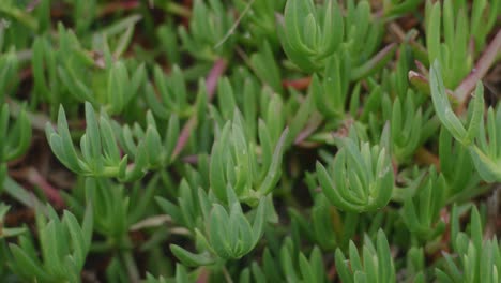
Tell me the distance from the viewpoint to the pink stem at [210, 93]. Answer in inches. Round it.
36 inches.
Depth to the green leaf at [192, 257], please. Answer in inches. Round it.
31 inches.
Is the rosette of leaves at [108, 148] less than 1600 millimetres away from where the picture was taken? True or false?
True.
